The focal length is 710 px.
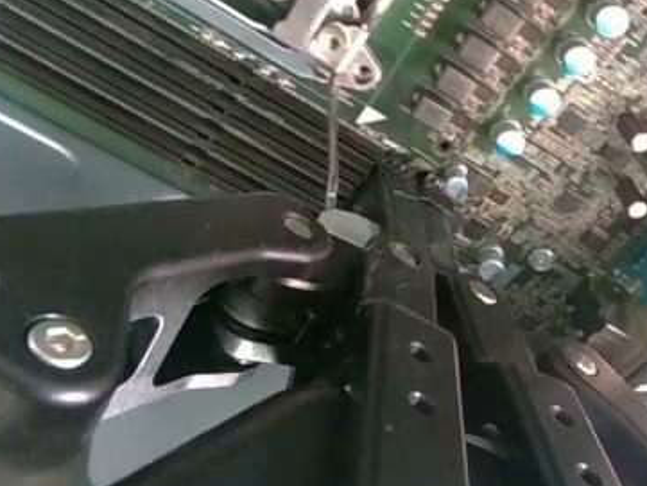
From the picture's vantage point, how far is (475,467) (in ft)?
0.28

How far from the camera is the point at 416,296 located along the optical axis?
10.9 cm

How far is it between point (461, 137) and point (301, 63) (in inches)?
2.00

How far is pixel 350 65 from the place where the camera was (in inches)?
7.75

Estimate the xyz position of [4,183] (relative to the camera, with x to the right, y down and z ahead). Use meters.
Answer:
(-0.091, -0.017, 0.207)

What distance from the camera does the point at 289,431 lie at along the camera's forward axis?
7.9 centimetres

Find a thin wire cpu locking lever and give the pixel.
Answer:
[332,131]

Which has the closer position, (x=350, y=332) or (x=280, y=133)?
(x=350, y=332)

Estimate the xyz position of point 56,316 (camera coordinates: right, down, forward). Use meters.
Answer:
(-0.027, 0.007, 0.073)

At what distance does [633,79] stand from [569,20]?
0.03 metres

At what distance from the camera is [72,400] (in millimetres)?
66

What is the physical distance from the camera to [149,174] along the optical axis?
223 millimetres

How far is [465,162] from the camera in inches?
8.33

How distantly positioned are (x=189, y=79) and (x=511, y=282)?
121mm

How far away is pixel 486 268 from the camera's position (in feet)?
0.73

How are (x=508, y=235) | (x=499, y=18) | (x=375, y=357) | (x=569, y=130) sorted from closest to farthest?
1. (x=375, y=357)
2. (x=499, y=18)
3. (x=569, y=130)
4. (x=508, y=235)

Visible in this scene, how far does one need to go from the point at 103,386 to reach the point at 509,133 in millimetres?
154

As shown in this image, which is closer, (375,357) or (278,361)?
(375,357)
